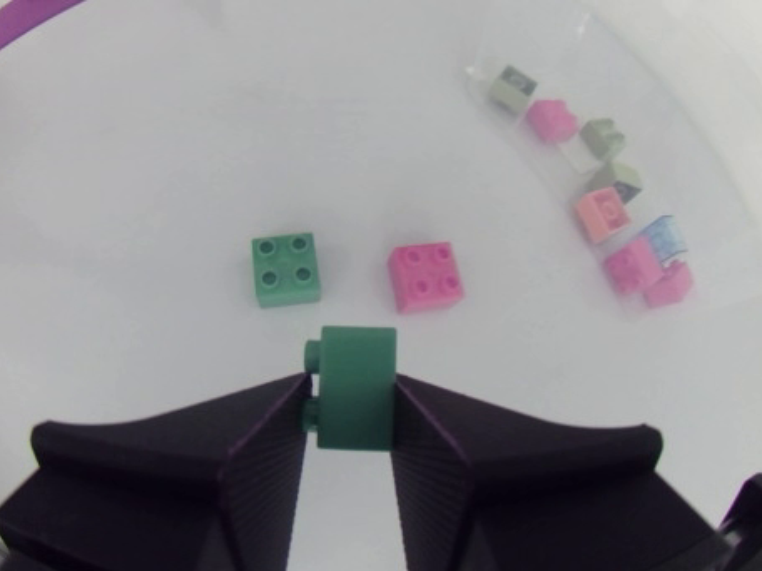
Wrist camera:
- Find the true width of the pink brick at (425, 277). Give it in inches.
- 1.3 inches.
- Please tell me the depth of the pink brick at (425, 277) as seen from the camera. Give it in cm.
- 18.9 centimeters.
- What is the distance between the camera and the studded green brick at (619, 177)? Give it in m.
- 0.211 meters.
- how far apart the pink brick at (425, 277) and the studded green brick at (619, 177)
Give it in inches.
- 6.6 inches.
